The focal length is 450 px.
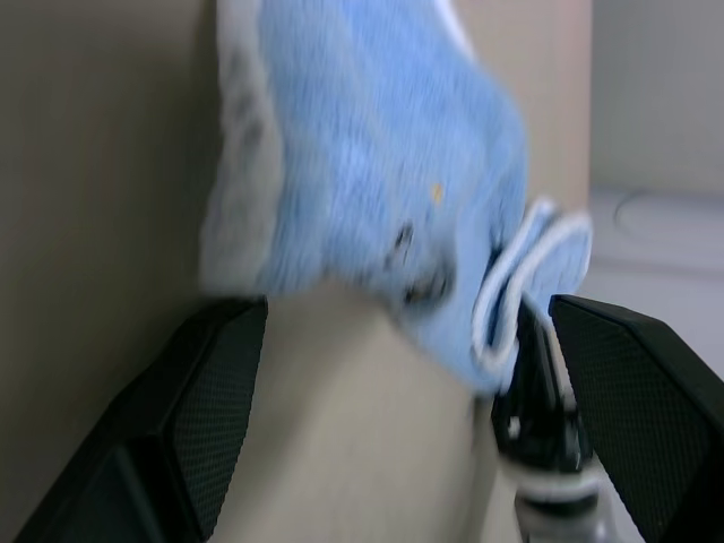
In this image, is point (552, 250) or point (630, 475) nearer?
point (630, 475)

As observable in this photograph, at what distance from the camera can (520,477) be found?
0.894 ft

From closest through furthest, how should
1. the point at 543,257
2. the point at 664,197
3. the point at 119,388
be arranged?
1. the point at 119,388
2. the point at 543,257
3. the point at 664,197

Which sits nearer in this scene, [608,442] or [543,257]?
[608,442]

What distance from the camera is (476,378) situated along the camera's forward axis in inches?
8.74

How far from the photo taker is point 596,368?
0.275 ft

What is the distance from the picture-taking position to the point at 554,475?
0.263 meters

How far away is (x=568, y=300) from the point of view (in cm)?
9.7

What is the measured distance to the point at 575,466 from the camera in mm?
259

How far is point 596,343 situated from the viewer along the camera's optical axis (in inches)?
3.29

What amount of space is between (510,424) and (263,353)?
22.0 cm

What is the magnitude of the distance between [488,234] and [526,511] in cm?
18.9

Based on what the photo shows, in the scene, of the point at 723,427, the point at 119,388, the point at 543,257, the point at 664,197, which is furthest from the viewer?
the point at 664,197

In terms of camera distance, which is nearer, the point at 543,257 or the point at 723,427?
the point at 723,427

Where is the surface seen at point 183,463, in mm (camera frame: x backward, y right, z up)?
(-61, -25, -26)

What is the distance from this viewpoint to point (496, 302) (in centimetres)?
22.4

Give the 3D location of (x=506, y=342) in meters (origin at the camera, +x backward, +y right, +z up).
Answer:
(-0.231, 0.075, -0.036)

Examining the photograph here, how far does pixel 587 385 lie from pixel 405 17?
9.4 centimetres

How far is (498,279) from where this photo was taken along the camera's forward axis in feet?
0.712

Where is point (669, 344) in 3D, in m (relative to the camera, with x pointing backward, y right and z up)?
(-0.070, 0.049, -0.011)

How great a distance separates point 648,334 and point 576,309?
0.066 ft

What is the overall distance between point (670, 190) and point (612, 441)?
3.075ft

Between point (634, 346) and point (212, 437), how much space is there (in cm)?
6.9
